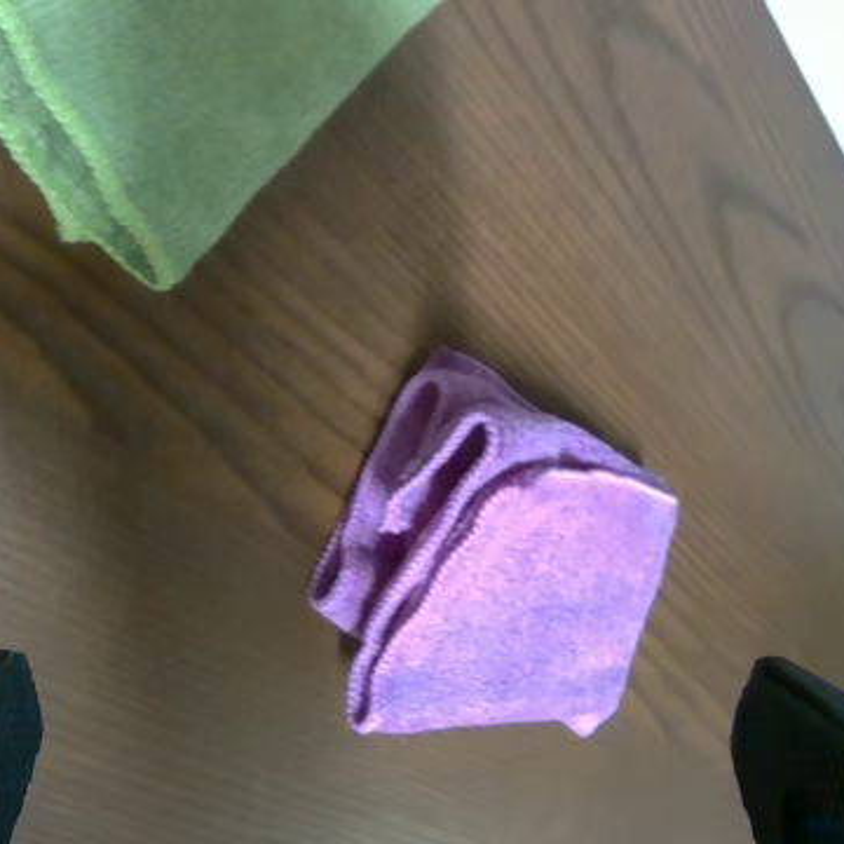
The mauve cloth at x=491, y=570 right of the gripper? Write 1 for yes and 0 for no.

1

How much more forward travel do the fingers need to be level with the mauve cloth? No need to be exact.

Around 144 mm

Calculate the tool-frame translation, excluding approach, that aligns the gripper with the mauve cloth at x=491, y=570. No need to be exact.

Right by 40 mm, down by 90 mm

